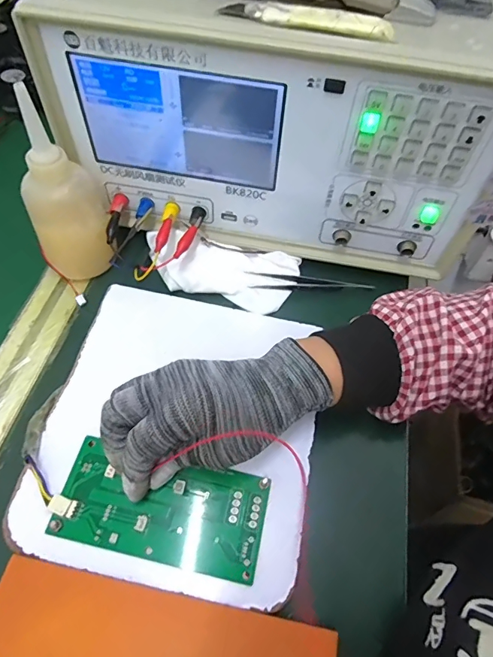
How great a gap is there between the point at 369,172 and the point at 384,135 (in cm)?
3.1

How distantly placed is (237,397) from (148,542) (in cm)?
11.2

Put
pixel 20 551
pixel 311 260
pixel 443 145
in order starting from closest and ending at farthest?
pixel 20 551 → pixel 443 145 → pixel 311 260

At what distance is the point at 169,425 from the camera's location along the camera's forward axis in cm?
25.1

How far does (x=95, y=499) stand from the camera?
0.289 m

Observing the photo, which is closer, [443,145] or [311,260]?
[443,145]

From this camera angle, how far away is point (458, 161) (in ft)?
1.011

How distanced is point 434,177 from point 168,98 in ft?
0.680

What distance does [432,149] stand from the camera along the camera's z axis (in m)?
0.309

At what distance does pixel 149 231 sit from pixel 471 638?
37.5 centimetres

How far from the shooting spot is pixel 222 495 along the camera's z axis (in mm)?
296

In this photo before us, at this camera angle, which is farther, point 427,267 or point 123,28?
point 427,267

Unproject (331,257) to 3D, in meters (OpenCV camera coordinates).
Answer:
(0.081, -0.068, 0.410)

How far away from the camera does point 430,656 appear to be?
224mm

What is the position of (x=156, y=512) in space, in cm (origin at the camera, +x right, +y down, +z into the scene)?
(-5.9, 12.1, 28.7)

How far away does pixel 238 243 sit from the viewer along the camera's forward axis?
1.377 feet

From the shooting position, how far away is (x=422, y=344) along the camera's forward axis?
0.314 metres

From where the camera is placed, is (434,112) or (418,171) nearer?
(434,112)

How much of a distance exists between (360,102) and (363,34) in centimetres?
3.9

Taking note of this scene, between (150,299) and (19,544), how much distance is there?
0.200 meters

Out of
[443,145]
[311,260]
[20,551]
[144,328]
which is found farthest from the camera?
[311,260]

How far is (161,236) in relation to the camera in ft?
1.257

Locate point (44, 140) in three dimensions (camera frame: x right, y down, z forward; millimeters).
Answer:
(-149, -138, 318)
